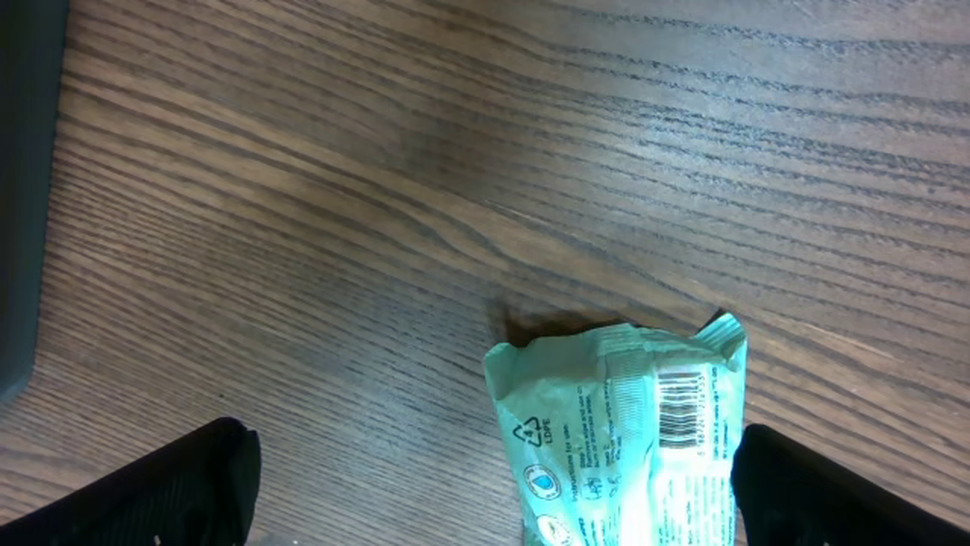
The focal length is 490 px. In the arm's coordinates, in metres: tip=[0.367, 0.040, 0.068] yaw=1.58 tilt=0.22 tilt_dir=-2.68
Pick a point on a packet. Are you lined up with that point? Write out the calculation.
Packet: pixel (617, 396)
Spot straight below the gripper: (506, 316)
Gap right in the picture ~ 0.036 m
Gap up in the picture ~ -0.018 m
Picture right, in the arm's axes = (cos(yaw), sin(yaw)) = (cos(1.58), sin(1.58)) = (-0.009, 1.000)
Picture up, in the arm's axes = (-sin(yaw), cos(yaw)) = (-1.000, -0.009)
Move = gap right * picture right + gap up * picture up = 0.036 * (-0.009, 1.000) + (-0.018) * (-1.000, -0.009) = (0.018, 0.036) m
New position = tip + move = (0.367, 0.040) + (0.018, 0.036) = (0.385, 0.076) m
Distance to move = sqrt(0.018**2 + 0.036**2) = 0.040 m
Lined up (within 0.02 m)? 0.040 >= 0.02, so no
